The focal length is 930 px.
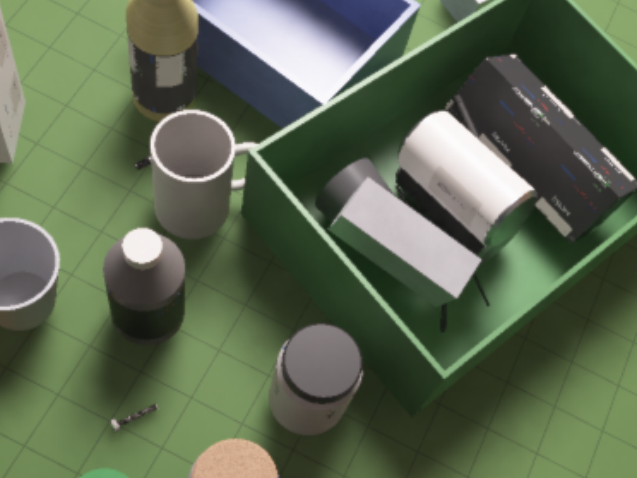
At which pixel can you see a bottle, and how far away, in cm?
[161, 43], 84.9 cm

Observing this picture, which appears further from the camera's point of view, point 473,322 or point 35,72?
point 35,72

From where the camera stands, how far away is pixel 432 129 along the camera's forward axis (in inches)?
33.13

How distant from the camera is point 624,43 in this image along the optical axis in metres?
1.093

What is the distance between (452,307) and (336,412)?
0.192 metres

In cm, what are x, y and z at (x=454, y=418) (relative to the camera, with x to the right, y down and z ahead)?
(12.7, 16.8, 86.3)

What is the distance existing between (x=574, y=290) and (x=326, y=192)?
27.7 cm

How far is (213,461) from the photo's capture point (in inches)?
27.57

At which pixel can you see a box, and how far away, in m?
(543, 146), 0.913 m

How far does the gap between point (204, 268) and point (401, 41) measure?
1.058 ft

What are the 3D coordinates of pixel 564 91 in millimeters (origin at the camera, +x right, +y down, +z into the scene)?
(271, -163, 1025)

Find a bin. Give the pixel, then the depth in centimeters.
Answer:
(286, 9), 104.2 centimeters

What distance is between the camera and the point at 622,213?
98.5 centimetres

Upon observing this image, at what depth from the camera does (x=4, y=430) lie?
80.8 centimetres

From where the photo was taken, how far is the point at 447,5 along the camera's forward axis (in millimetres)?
1072

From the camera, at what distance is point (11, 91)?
2.911ft

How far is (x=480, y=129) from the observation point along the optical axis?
3.114ft

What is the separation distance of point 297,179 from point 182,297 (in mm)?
194
